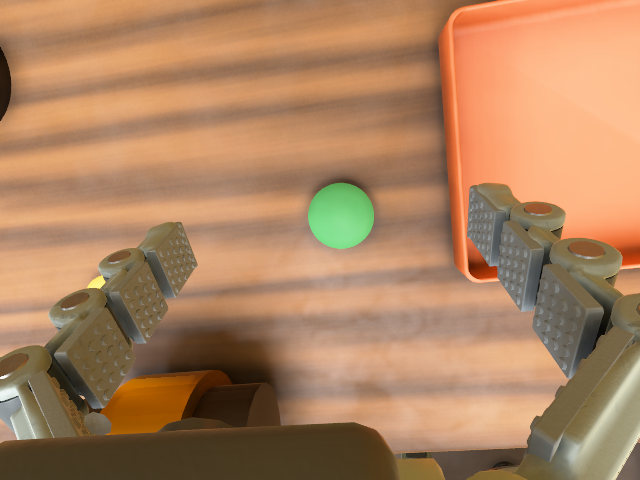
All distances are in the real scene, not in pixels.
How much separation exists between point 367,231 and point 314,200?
0.044 meters

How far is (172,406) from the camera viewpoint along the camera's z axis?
22.0 cm

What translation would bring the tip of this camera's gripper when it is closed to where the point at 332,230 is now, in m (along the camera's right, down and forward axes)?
(0.008, -0.002, 0.111)

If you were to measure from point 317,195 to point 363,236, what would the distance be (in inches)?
1.76

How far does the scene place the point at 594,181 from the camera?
246 mm

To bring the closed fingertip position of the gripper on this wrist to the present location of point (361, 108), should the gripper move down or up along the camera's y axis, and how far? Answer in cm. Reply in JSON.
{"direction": "up", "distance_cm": 8.8}

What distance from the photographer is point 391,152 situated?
0.259 metres

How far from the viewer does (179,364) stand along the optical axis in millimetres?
305

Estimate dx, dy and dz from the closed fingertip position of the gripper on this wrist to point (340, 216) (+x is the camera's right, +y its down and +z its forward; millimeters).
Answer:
(13, -12, 109)

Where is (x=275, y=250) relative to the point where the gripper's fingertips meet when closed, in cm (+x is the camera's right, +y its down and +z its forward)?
(-3.6, 1.3, 13.0)

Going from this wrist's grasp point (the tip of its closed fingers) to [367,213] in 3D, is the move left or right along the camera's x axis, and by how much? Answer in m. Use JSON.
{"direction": "right", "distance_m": 0.033}

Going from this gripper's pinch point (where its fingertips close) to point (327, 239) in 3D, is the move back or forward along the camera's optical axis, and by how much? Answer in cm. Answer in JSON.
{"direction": "forward", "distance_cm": 11.3}

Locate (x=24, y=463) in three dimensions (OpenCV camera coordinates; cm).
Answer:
(-2.0, 1.5, 2.5)

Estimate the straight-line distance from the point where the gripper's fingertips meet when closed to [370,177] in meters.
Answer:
0.126

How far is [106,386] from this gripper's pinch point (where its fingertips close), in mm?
91

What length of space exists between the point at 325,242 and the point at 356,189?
0.146 feet

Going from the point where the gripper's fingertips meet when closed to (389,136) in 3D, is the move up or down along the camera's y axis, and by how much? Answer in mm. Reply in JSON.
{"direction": "up", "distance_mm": 69}

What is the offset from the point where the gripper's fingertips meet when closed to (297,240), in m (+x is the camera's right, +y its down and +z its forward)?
(-0.019, 0.005, 0.127)

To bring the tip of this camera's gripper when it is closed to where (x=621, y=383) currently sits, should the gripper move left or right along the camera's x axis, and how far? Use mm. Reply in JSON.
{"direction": "right", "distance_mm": 50}

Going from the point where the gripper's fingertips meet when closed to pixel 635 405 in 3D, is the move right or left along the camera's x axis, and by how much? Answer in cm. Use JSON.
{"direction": "right", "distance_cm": 5.4}
